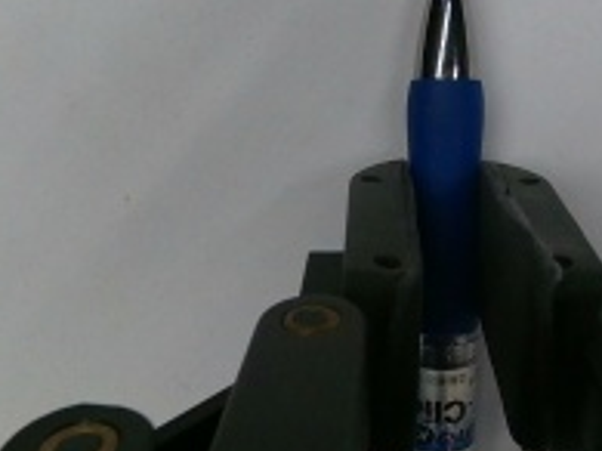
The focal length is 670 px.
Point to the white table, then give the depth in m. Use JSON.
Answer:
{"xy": [23, 44], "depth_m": 0.127}

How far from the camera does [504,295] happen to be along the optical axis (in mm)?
81

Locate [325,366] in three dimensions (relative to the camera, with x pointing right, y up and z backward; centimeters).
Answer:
(0.3, -1.4, -6.6)

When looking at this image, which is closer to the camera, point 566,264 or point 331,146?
point 566,264

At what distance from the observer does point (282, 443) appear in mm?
57

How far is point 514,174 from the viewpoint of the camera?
91mm

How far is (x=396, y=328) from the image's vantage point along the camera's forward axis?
7.4cm

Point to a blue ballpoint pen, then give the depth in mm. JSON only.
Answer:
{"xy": [449, 137], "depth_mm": 86}

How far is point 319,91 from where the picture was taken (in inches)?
4.38

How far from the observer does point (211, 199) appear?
121 mm

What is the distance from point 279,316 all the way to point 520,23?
0.199 ft

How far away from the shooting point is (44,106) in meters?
0.13

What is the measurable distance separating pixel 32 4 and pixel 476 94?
0.08 m

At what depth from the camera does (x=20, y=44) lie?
12.7 centimetres

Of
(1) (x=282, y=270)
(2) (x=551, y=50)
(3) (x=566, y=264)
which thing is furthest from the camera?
(1) (x=282, y=270)

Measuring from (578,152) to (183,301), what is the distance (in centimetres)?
7.4

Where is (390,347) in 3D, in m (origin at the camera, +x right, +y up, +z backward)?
(0.010, -0.014, -0.075)

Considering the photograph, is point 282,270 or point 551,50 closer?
point 551,50
